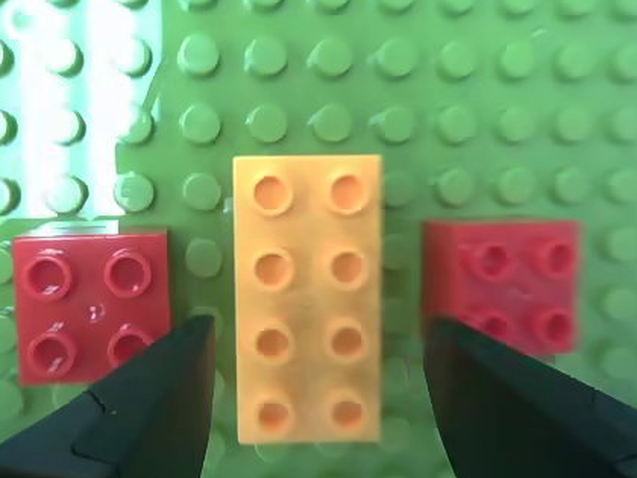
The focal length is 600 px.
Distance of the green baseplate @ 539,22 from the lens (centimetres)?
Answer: 15 cm.
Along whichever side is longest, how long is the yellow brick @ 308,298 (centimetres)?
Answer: 6 cm.
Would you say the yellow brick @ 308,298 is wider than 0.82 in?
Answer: Yep.
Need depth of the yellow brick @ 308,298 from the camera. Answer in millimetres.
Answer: 127 mm.
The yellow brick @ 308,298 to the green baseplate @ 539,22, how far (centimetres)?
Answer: 9 cm.
